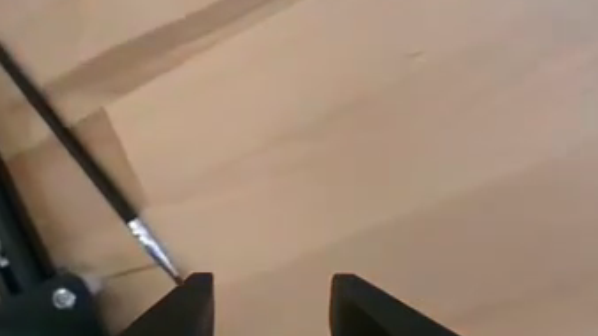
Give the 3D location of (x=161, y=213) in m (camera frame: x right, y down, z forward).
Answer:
(-0.061, 0.020, 0.246)

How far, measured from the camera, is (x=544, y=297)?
23.0 cm

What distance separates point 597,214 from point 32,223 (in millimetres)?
234

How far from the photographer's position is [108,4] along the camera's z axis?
23.7cm

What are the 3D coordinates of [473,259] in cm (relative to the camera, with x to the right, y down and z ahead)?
(6.6, 3.6, 23.2)

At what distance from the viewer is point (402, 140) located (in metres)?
0.23

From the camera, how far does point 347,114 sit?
23.1 cm

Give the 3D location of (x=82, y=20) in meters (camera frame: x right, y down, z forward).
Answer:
(-0.094, -0.064, 0.239)

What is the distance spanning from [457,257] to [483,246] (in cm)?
1.0

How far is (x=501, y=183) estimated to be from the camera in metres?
0.23

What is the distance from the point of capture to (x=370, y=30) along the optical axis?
226 mm

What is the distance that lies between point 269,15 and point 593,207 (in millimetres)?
140

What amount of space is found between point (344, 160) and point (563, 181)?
0.260 ft

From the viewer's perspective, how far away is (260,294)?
0.803ft

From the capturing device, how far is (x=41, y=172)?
25.1 cm

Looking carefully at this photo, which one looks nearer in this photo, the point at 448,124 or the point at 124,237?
the point at 448,124

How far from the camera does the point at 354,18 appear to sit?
0.23 metres

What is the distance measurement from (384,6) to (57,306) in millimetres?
179

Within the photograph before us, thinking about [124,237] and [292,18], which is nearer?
[292,18]

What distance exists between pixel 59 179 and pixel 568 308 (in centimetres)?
21.7
